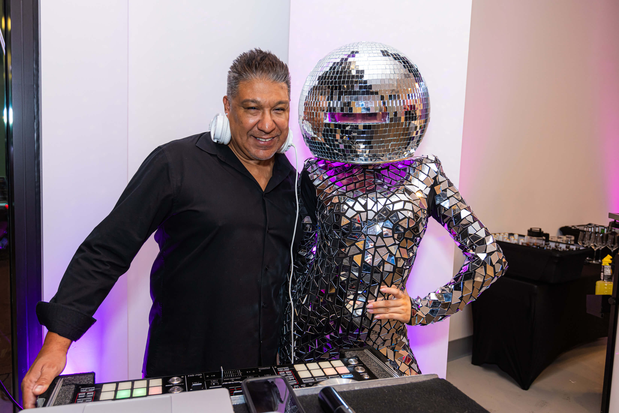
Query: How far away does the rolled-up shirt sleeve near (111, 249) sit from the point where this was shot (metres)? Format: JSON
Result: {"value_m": 1.3}
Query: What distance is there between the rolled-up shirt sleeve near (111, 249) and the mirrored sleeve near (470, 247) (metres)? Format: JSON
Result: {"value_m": 0.8}
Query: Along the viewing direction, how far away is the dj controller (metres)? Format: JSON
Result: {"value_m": 1.0}
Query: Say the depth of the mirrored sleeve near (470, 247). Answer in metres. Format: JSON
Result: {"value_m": 1.4}
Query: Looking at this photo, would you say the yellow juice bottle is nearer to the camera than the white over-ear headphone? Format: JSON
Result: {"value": false}
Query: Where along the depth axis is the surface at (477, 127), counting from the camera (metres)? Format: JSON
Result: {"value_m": 3.0}
